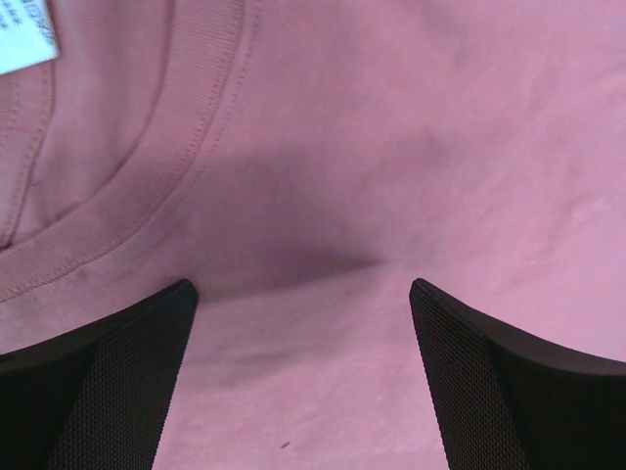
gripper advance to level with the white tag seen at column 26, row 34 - 3 cm.
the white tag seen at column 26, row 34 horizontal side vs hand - Left.
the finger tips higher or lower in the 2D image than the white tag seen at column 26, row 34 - Lower.
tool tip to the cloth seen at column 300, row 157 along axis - 3 cm.
